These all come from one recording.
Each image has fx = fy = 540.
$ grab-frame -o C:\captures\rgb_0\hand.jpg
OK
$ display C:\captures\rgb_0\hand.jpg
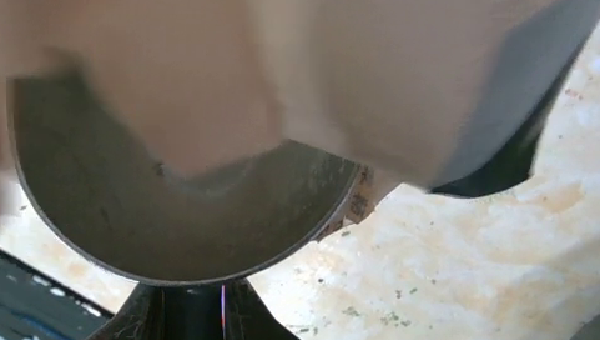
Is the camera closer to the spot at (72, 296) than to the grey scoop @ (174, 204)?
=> No.
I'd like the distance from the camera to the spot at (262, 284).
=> 36.1 centimetres.
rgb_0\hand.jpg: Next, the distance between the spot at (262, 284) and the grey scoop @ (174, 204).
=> 23.3 centimetres.
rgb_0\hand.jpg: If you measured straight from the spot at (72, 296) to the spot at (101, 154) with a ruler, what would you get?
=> 33.5 centimetres.
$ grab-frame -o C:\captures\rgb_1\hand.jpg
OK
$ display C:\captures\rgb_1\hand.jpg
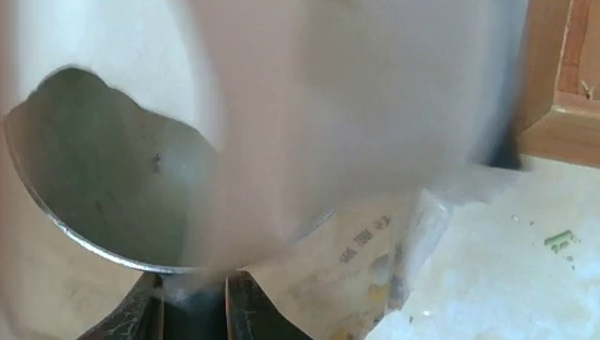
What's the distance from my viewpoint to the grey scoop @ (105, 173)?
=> 12.3 centimetres.
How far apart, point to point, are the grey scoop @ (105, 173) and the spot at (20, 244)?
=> 12.3 centimetres.
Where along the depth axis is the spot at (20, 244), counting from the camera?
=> 21.6 centimetres.
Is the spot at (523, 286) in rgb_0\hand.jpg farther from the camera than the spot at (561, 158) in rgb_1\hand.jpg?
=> Yes.
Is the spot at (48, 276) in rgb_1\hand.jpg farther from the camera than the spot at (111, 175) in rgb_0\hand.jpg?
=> Yes.
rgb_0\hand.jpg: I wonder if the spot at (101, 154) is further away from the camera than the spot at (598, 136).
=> No.
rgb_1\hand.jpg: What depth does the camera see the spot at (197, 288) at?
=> 12.0 centimetres.
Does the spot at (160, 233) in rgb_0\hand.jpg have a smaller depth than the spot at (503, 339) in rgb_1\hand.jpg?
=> Yes.
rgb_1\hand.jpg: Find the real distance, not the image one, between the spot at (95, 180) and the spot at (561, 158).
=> 18.1 centimetres.
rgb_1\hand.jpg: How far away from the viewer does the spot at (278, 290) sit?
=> 21.0 centimetres.
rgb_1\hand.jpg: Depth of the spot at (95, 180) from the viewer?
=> 12.0 centimetres.
